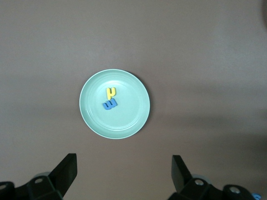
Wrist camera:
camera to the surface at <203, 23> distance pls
41.6 centimeters.
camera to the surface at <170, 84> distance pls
45.2 centimeters.
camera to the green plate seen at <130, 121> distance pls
47.5 centimeters.
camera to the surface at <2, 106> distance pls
51.0 centimeters.
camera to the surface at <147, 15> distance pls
42.4 centimeters.
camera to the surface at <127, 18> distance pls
43.0 centimeters.
